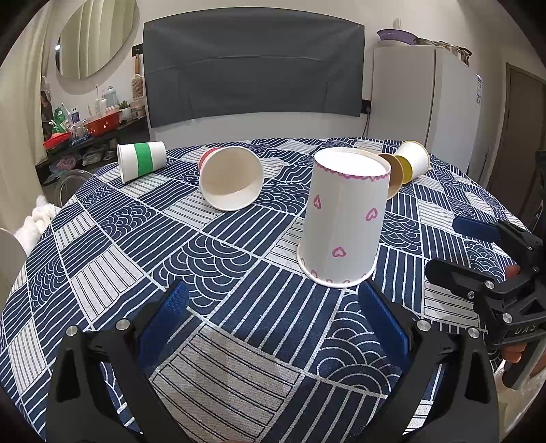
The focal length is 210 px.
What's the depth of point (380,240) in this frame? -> about 199 mm
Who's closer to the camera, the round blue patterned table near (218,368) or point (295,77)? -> the round blue patterned table near (218,368)
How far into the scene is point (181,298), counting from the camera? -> about 101 mm
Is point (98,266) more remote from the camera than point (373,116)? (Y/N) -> N
